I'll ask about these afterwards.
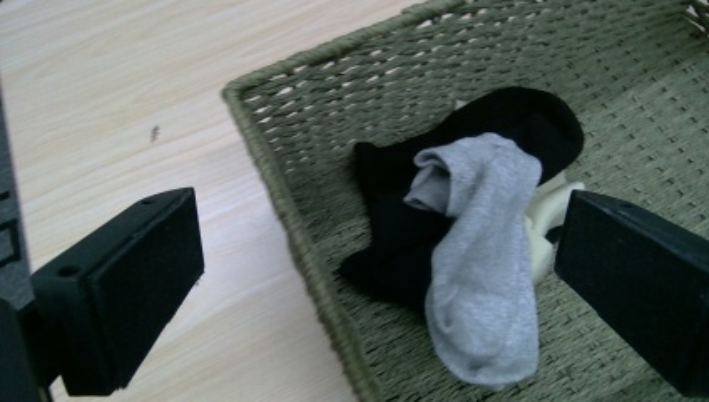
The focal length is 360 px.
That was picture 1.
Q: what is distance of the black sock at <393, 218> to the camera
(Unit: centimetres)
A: 23.8
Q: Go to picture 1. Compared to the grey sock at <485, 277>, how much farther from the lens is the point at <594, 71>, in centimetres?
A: 10.1
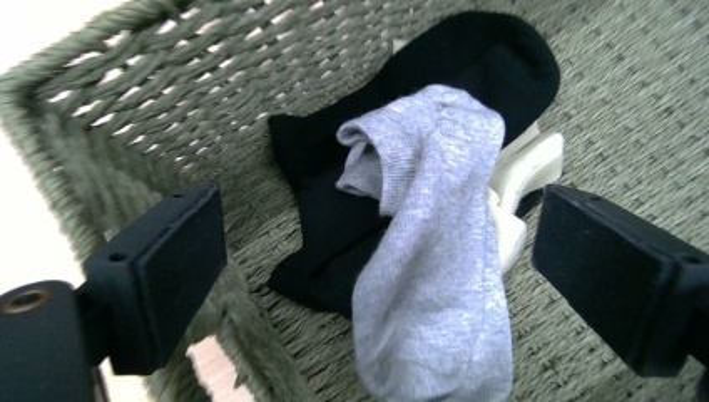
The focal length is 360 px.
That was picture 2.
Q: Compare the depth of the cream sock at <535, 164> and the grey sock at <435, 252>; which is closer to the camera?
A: grey sock
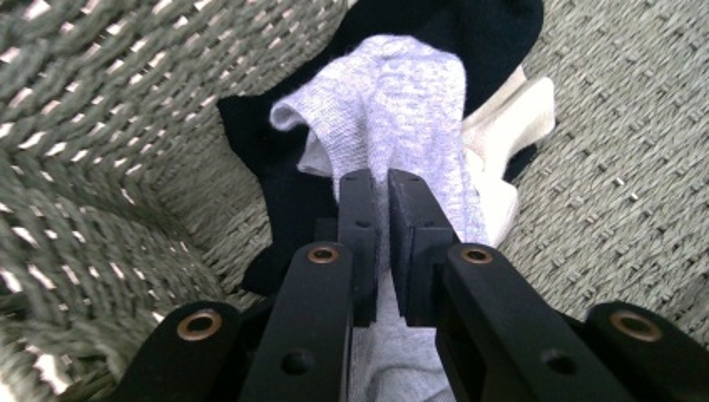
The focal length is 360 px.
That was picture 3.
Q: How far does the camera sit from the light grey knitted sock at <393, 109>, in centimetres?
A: 13.0
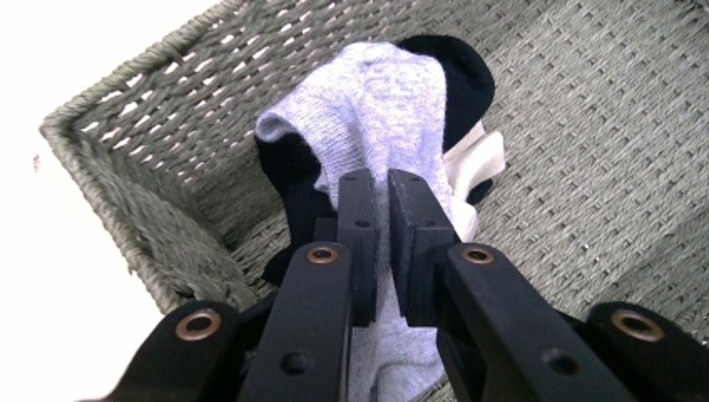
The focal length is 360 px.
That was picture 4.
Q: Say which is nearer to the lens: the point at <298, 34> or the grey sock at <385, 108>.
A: grey sock at <385, 108>
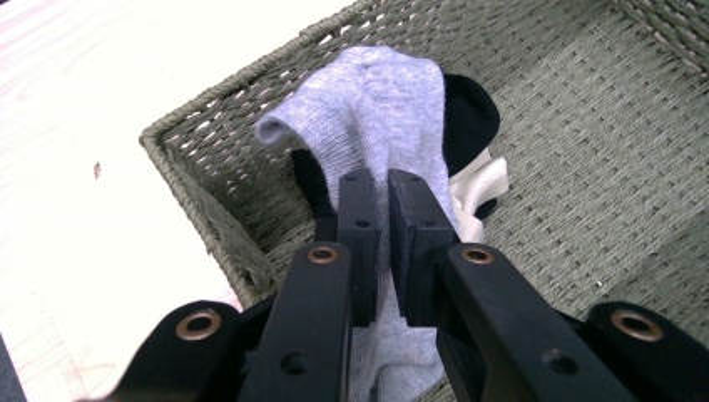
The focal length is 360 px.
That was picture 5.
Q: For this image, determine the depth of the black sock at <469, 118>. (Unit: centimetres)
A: 25.8
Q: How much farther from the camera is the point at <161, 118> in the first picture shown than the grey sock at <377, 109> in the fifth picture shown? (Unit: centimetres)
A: 16.7
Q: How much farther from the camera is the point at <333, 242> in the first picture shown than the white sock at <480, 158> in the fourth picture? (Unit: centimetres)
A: 3.7
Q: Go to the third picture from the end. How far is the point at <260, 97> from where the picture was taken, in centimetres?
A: 18.3
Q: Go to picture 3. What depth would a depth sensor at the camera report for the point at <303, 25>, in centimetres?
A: 17.4
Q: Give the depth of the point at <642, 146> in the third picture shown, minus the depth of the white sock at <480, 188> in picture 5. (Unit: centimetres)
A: -6.9
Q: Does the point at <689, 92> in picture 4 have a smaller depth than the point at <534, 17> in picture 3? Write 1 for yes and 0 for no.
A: 0
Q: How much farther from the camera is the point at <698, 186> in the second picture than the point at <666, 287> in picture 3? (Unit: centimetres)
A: 3.3
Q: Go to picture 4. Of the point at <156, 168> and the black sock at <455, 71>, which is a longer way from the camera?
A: black sock at <455, 71>
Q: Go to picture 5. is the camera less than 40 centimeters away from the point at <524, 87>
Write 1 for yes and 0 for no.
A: 1
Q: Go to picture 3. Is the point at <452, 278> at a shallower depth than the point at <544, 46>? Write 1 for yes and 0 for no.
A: 1
